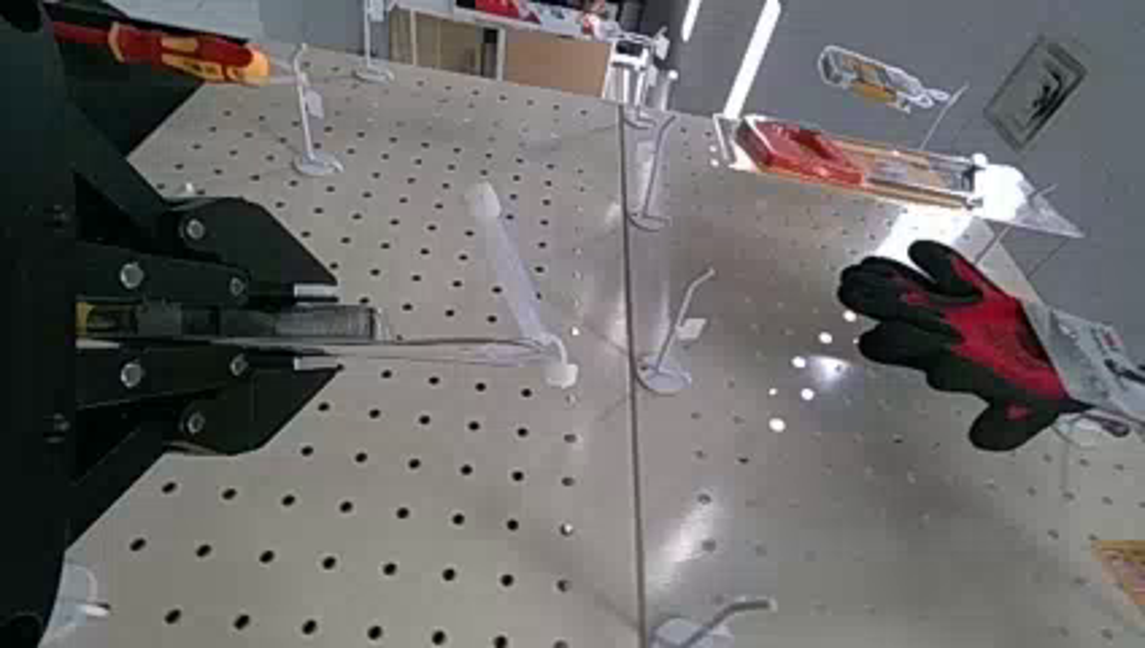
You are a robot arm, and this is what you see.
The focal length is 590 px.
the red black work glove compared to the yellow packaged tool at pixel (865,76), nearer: the red black work glove
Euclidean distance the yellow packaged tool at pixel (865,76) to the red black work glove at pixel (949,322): 333 millimeters
